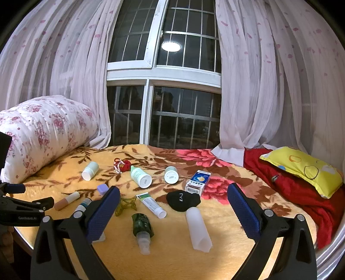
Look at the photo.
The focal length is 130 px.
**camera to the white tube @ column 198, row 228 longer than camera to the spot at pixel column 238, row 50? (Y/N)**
N.

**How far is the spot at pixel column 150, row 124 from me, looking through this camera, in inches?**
Along the camera's viewing axis, the spot at pixel column 150, row 124 is 28.7 in out.

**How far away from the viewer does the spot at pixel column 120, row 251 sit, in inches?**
From the lens, the spot at pixel column 120, row 251 is about 5.7 in away.

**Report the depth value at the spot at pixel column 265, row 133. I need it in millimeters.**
The spot at pixel column 265, row 133 appears at a camera distance of 650 mm.

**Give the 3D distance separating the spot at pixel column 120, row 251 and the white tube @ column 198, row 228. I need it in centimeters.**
The vector from the spot at pixel column 120, row 251 to the white tube @ column 198, row 228 has a length of 13.4 cm.

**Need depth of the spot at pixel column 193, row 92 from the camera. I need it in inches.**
From the viewpoint of this photo, the spot at pixel column 193, row 92 is 31.3 in away.

